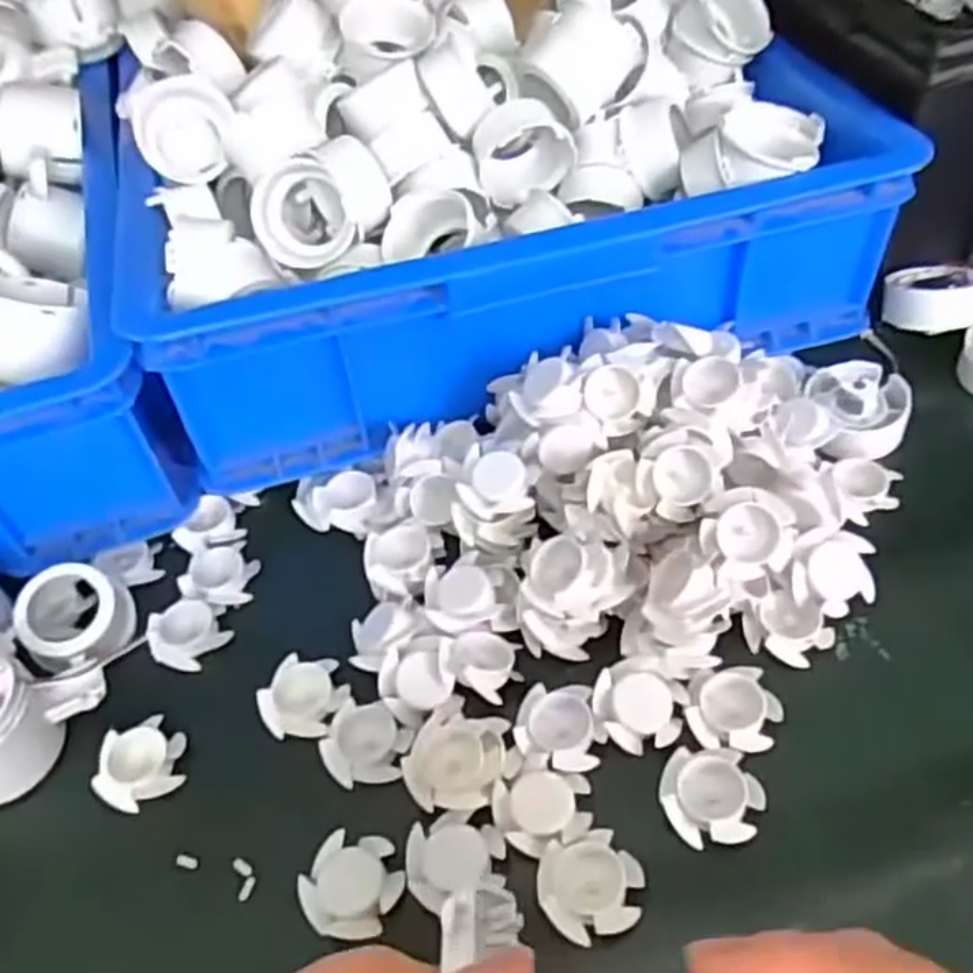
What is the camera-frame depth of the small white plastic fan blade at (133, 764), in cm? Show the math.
Edges: (139, 724), (138, 812)
Actual size parallel to the image plane ~ 4.1 cm
Size in pixels = sqrt((139 - 138)**2 + (812 - 724)**2) = 88 px
Focal length ~ 900 px
Depth = focal length * actual size / size in pixels = 900 * 4.1 / 88 = 41.9 cm
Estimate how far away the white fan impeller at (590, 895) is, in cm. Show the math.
Edges: (588, 831), (588, 947)
Actual size parallel to the image plane ~ 4.6 cm
Size in pixels = 947 - 831 = 116 px
Depth = focal length * actual size / size in pixels = 900 * 4.6 / 116 = 35.7 cm
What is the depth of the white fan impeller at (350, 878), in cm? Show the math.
Edges: (342, 828), (342, 941)
Actual size parallel to the image plane ~ 4.7 cm
Size in pixels = 941 - 828 = 113 px
Depth = focal length * actual size / size in pixels = 900 * 4.7 / 113 = 37.4 cm
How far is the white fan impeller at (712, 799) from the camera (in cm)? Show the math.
Edges: (658, 799), (766, 799)
Actual size parallel to the image plane ~ 4.5 cm
Size in pixels = 766 - 658 = 108 px
Depth = focal length * actual size / size in pixels = 900 * 4.5 / 108 = 37.5 cm
